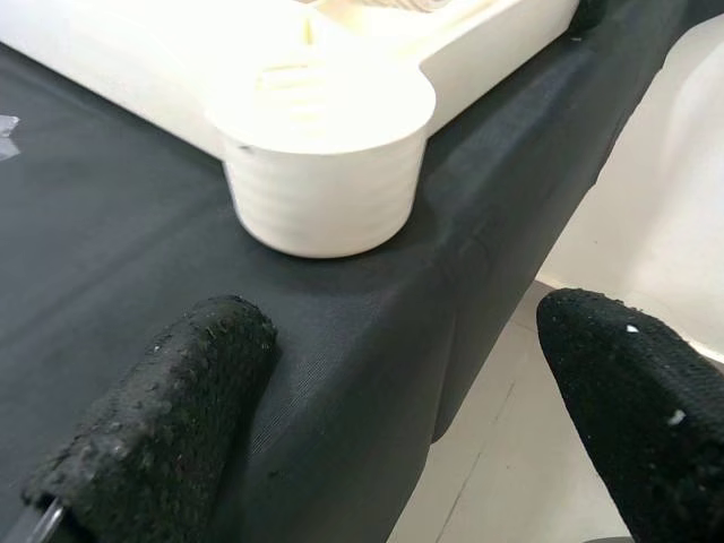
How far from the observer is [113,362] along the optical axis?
10.7 cm

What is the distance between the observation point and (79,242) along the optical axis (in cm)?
13.7

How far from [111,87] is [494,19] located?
0.171m

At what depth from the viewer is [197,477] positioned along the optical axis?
0.068 m

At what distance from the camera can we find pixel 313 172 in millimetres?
115

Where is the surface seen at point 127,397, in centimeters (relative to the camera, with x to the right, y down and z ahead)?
(-3.2, 1.6, 6.1)

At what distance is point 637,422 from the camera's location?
2.69 inches

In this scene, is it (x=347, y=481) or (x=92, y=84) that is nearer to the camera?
(x=347, y=481)

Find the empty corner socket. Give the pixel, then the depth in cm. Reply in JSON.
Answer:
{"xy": [324, 148], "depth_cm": 11.0}

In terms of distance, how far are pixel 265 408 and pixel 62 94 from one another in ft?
0.600

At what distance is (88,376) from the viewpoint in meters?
0.105

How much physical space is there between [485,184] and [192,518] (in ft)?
0.485

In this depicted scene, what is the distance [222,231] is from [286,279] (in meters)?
0.029

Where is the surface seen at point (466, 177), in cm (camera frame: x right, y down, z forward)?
(3.9, -3.7, 17.3)

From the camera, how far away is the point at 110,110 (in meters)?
0.193

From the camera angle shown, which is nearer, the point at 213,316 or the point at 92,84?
the point at 213,316

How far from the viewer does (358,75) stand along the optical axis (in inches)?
5.18

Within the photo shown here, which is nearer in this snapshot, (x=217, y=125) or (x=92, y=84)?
(x=217, y=125)
